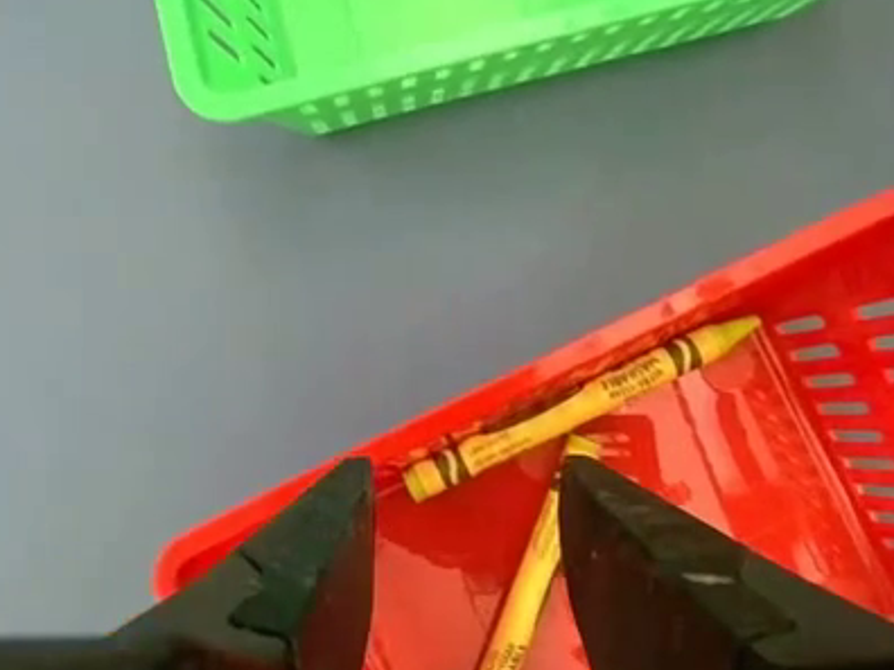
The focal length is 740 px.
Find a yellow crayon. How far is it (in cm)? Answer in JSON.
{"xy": [705, 346], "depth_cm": 17.0}
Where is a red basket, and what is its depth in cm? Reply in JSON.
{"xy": [861, 445], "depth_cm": 16.4}
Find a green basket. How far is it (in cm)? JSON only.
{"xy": [319, 46], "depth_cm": 18.2}
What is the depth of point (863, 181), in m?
0.177
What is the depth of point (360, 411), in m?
0.184
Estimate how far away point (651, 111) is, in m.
0.180
